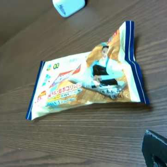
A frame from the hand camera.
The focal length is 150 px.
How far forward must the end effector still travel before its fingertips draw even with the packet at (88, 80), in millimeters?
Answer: 110 millimeters
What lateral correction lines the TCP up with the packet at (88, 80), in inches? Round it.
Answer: right by 1 inch
